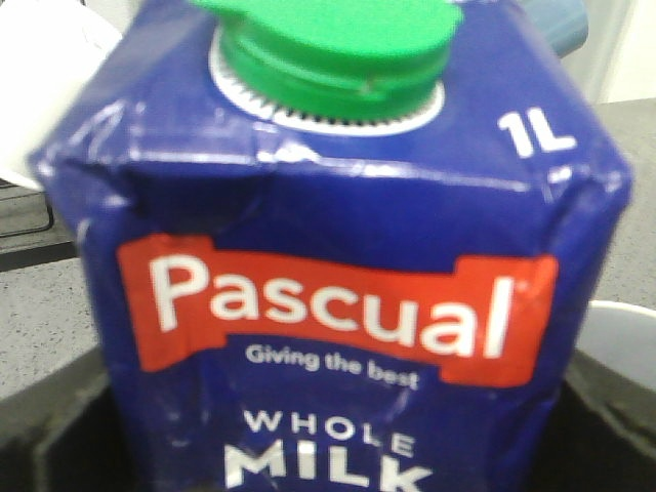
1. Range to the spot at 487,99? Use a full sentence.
The spot at 487,99 lies at roughly 62 millimetres from the camera.
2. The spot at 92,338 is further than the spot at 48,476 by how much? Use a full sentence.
The spot at 92,338 is farther from the camera than the spot at 48,476 by 224 millimetres.
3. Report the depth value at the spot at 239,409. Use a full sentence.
The spot at 239,409 sits 72 millimetres from the camera.
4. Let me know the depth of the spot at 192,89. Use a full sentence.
The spot at 192,89 appears at a camera distance of 60 millimetres.
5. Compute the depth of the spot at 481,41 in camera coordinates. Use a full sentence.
Along the camera's viewing axis, the spot at 481,41 is 71 millimetres out.
